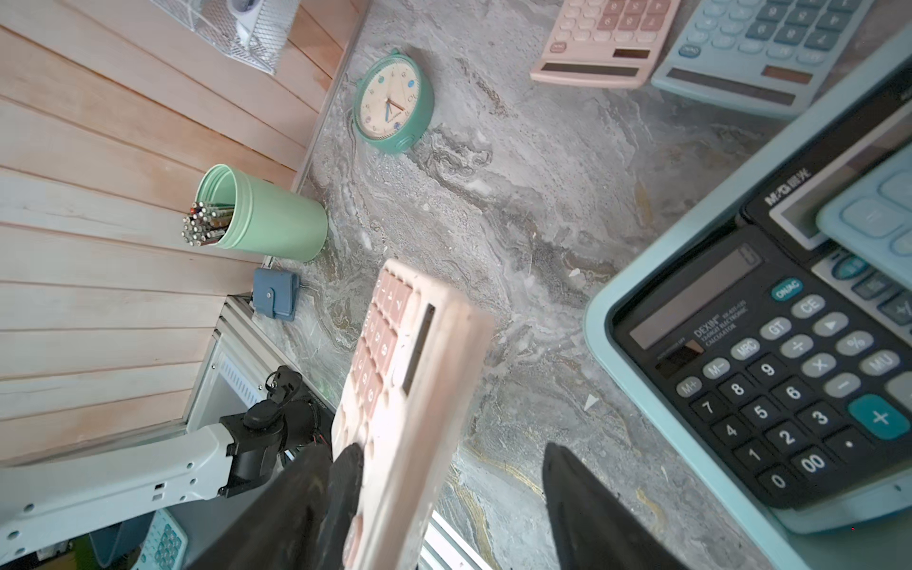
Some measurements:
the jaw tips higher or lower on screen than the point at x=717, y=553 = Higher.
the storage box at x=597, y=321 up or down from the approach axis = Down.
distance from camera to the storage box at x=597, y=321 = 22.0 cm.
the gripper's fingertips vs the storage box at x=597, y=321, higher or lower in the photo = Lower.
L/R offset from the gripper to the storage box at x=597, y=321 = Right: 10.9 cm.
